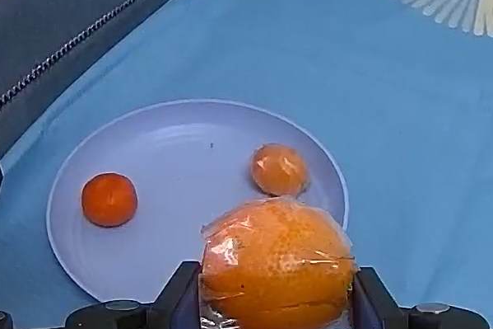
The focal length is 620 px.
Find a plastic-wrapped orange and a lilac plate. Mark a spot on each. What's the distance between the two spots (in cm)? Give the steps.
Plastic-wrapped orange: pixel (276, 260), depth ≈ 12.6 cm
Lilac plate: pixel (185, 152), depth ≈ 45.6 cm
Offset across the image ≈ 7.1 cm
Depth offset = 45.6 − 12.6 = 33.0 cm
Distance = √(offset across the image² + depth offset²) = √(7.1² + 33.0²) = 33.8 cm
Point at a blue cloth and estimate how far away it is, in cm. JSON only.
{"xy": [478, 152], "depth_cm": 47.4}
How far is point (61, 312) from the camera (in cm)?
35.1
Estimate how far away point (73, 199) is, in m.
0.404
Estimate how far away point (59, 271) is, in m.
0.372
